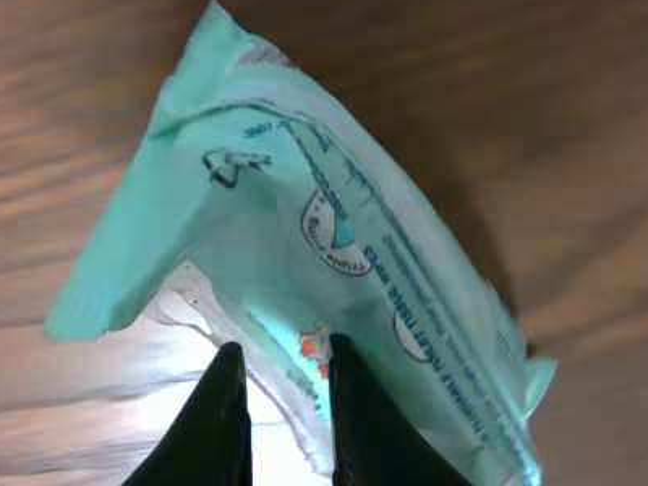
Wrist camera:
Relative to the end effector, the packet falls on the left.
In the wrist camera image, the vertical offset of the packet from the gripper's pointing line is 2.1 cm up.
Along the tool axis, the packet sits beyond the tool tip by 2.9 cm.
